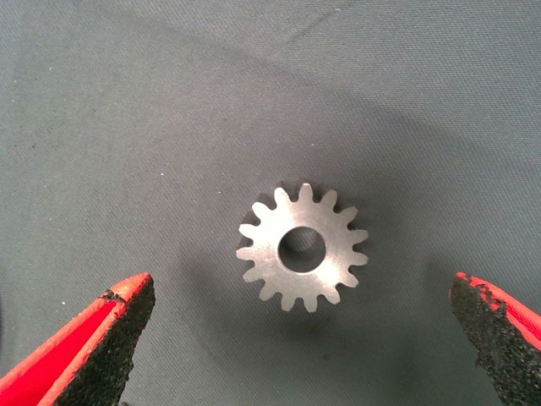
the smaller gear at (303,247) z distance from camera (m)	0.131
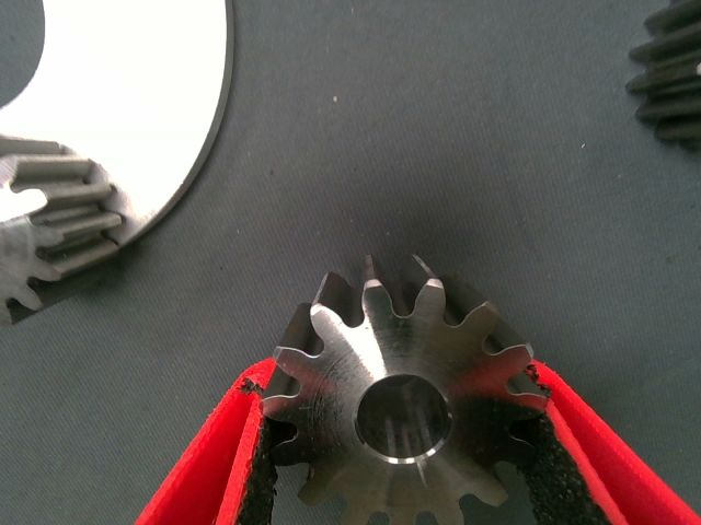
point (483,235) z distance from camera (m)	0.123
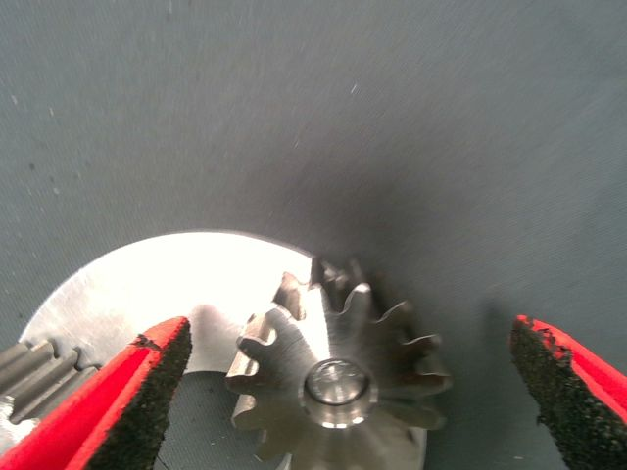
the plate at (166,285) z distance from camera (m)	0.114
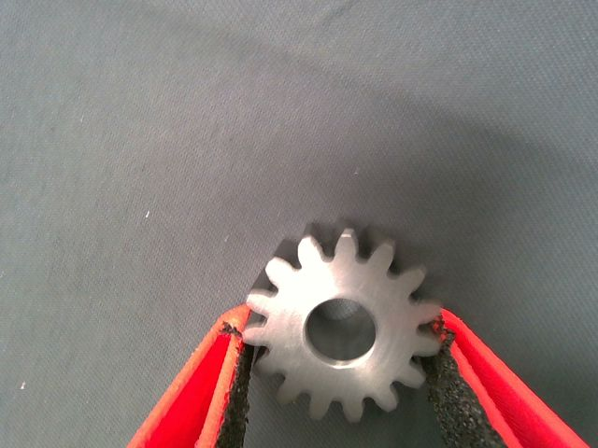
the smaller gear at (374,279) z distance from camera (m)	0.074
